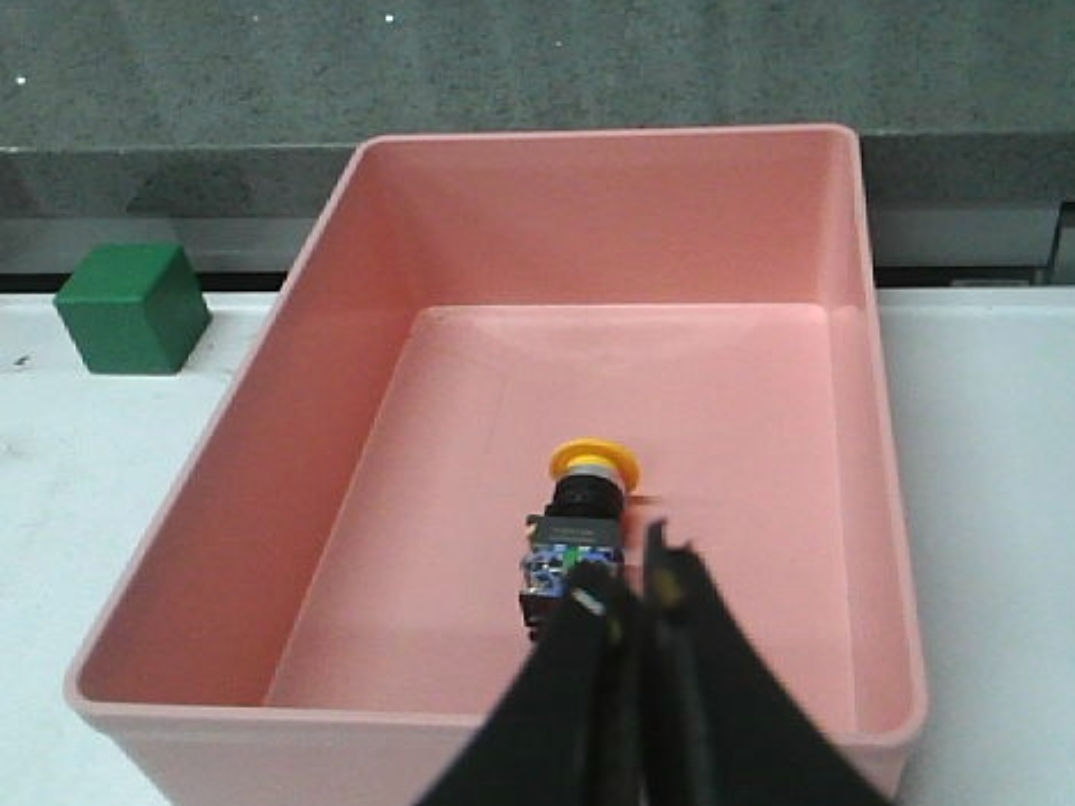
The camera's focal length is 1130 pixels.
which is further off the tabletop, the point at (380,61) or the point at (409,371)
The point at (380,61) is higher.
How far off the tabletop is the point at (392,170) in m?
It's 0.087 meters up.
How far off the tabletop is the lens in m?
The camera is at 0.370 meters.
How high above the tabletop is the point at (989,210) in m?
Its height is 0.040 meters.
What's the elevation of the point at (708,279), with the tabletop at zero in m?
It's 0.019 meters up.
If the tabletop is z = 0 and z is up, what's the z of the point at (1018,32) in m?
Its height is 0.093 meters.
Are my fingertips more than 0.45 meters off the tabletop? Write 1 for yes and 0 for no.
0.
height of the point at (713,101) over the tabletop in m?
Its height is 0.092 meters.
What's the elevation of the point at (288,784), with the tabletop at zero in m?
It's 0.063 meters up.
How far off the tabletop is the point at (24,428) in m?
Its height is 0.000 meters.
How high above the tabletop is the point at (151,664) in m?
Its height is 0.077 meters.
